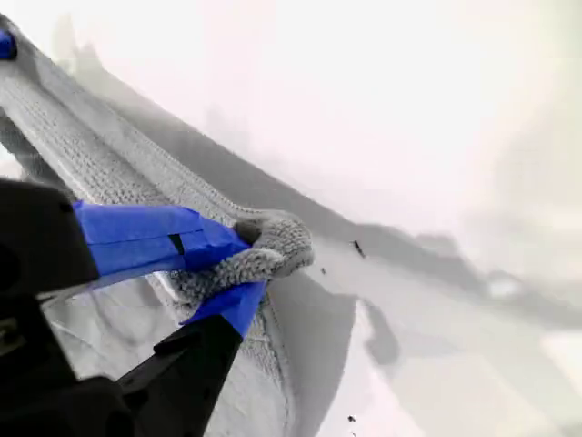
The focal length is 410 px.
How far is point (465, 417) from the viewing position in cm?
16.6

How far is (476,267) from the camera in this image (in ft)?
0.489

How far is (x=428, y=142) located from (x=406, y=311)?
0.221 feet

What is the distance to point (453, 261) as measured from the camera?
15.2 centimetres

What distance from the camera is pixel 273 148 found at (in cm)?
17.4

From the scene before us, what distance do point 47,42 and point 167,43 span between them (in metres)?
0.099

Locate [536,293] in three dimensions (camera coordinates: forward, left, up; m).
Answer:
(0.142, -0.083, -0.026)

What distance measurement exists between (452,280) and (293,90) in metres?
0.095

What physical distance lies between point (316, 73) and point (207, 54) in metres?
0.052

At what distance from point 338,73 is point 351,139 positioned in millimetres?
25

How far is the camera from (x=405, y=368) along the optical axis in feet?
0.565

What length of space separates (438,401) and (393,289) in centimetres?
5.1

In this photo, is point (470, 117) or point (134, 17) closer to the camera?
point (470, 117)

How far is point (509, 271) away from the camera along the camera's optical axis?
0.144 m

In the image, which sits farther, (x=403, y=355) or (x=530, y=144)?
(x=403, y=355)

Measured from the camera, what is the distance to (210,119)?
0.611 feet

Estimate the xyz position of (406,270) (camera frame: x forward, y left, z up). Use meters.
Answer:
(0.161, -0.044, -0.021)

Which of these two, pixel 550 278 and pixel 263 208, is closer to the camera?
pixel 550 278

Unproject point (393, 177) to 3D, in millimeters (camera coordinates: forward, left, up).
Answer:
(154, -37, 15)

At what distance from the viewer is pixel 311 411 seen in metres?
0.201

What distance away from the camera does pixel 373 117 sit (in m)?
0.151
